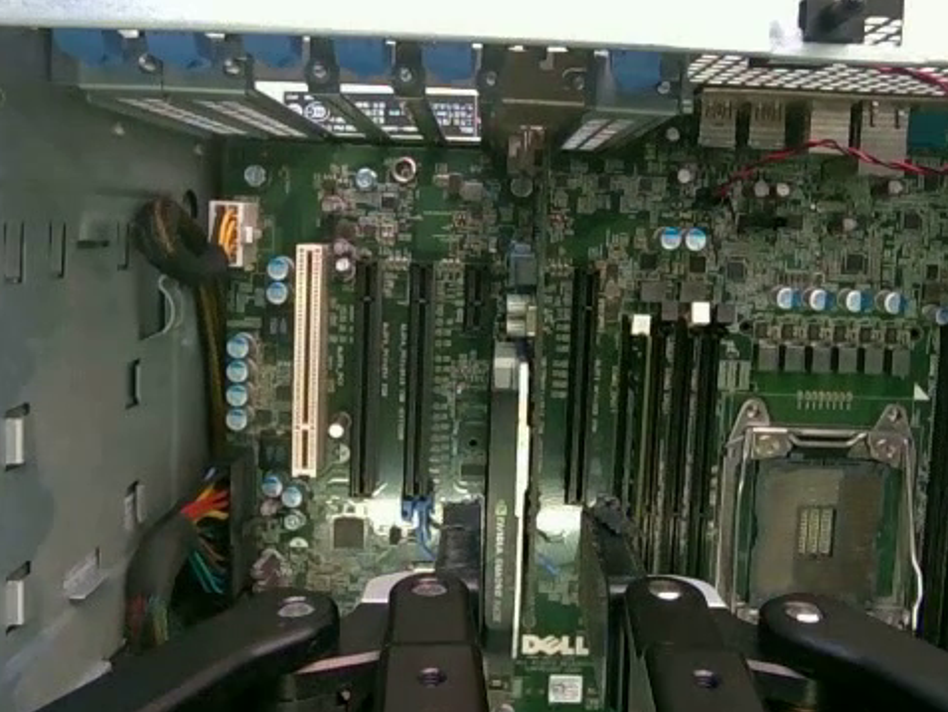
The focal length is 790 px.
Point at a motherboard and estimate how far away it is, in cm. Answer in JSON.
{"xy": [690, 323], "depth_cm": 28.5}
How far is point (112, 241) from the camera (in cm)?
22.2
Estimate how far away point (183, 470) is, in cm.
28.0
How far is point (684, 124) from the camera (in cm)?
28.8
